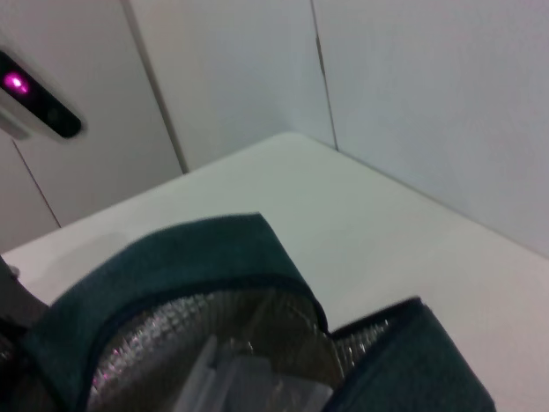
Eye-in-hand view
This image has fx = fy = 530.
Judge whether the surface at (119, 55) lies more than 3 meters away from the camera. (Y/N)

N

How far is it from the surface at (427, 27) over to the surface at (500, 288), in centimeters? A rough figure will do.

23 centimeters

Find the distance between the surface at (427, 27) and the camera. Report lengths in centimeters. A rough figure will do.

45 centimeters

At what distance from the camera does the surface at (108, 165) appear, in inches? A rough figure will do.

57 inches

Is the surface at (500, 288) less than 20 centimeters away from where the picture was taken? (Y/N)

N

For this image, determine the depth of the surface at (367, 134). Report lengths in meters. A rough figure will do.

0.61 meters

